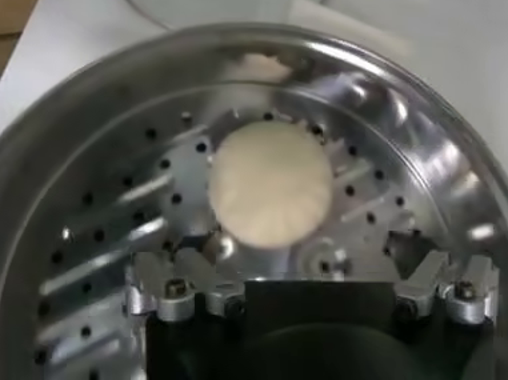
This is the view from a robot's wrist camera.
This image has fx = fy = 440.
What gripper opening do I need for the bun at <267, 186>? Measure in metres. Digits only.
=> 0.071
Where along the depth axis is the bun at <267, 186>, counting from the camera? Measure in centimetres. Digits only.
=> 24.3
